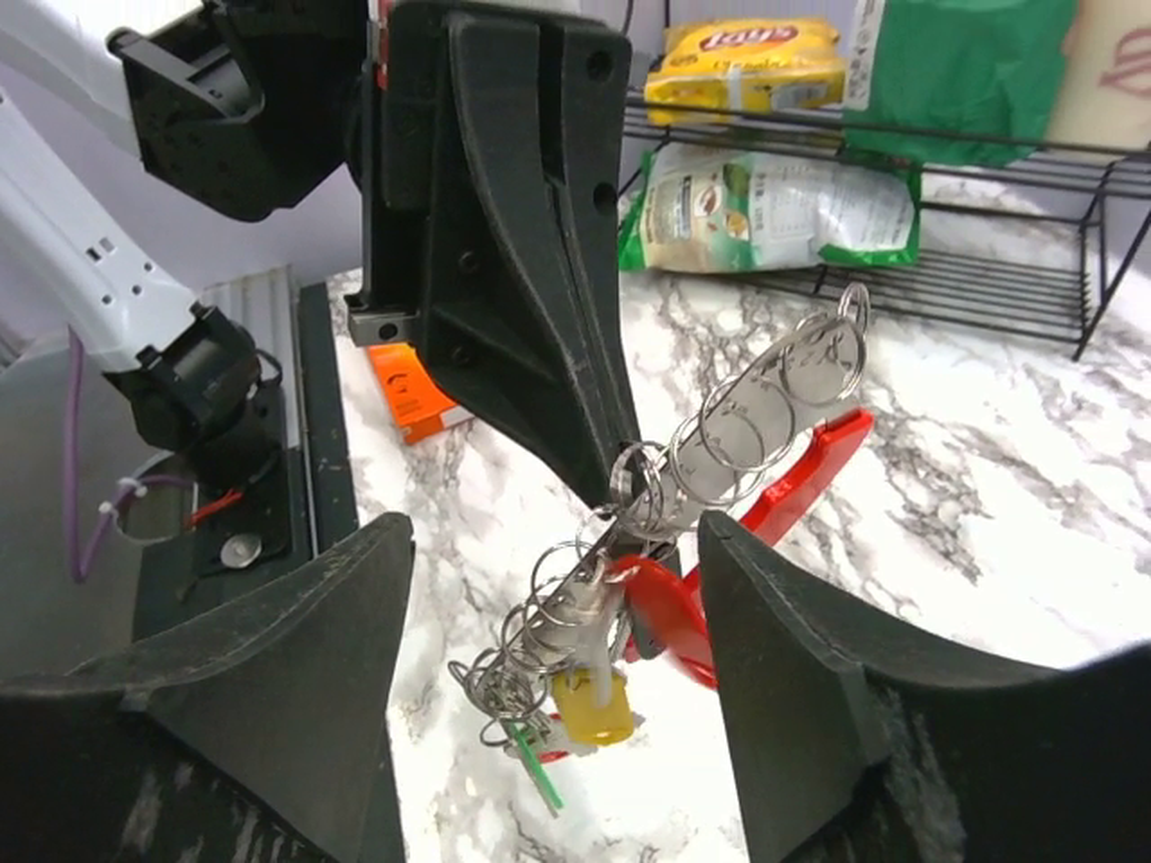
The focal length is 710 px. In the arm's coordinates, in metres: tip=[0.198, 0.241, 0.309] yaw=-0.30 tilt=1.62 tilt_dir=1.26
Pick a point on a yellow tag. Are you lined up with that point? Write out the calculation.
Yellow tag: at (588, 723)
Where the gripper would land, going straight down: (577, 659)
Offset right in the picture ≈ 0.001 m
Offset up in the picture ≈ -0.005 m
Picture right, in the arm's axes = (cos(yaw), sin(yaw)) = (cos(-0.30), sin(-0.30)) = (0.955, -0.296)
Picture up, in the arm's axes = (-sin(yaw), cos(yaw)) = (0.296, 0.955)
Move = offset right × picture right + offset up × picture up = 0.001 × (0.955, -0.296) + (-0.005) × (0.296, 0.955) = (-0.001, -0.005) m
Goal = tip + move = (0.198, 0.241) + (-0.001, -0.005) = (0.197, 0.236) m
Length of the move = √((-0.001)² + (-0.005)²) = 0.005 m
Lined up (within 0.02 m)? 0.005 < 0.02, so yes
